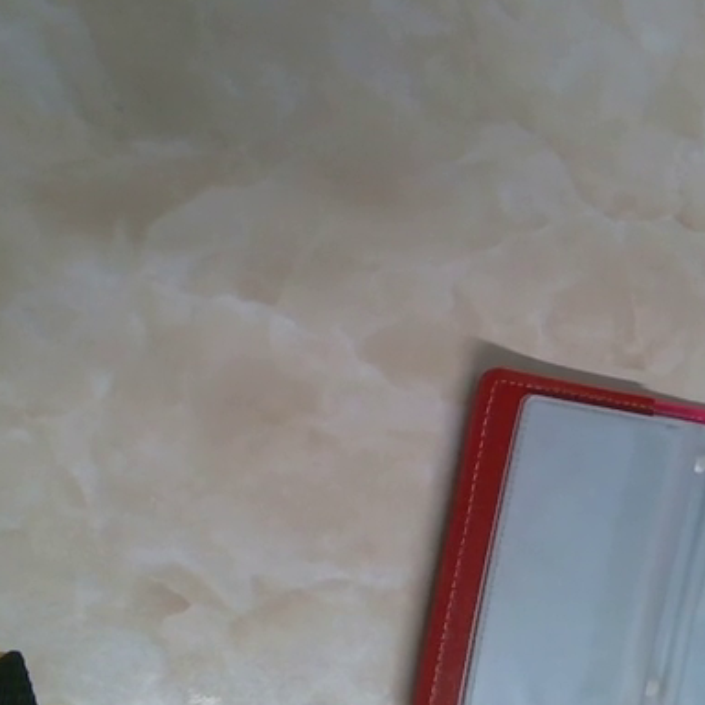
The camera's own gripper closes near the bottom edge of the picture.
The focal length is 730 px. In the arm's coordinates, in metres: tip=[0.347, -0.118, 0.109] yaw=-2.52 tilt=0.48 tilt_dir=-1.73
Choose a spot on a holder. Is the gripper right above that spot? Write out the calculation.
Holder: pixel (658, 571)
Going straight down, the gripper lands at: (254, 524)
Gap right in the image ≈ 0.117 m
Gap up in the image ≈ -0.021 m
Image right, in the arm's axes = (cos(yaw), sin(yaw)) = (cos(-2.52), sin(-2.52)) = (-0.813, -0.582)
Image up, in the arm's axes = (-sin(yaw), cos(yaw)) = (0.582, -0.813)
Move = gap right · image right + gap up · image up = 0.117 · (-0.813, -0.582) + (-0.021) · (0.582, -0.813) = (-0.107, -0.051) m
Goal = tip + move = (0.347, -0.118) + (-0.107, -0.051) = (0.240, -0.169) m
Length of the move = √((-0.107)² + (-0.051)²) = 0.119 m
Lined up (within 0.02 m)? 0.119 ≥ 0.02, so no
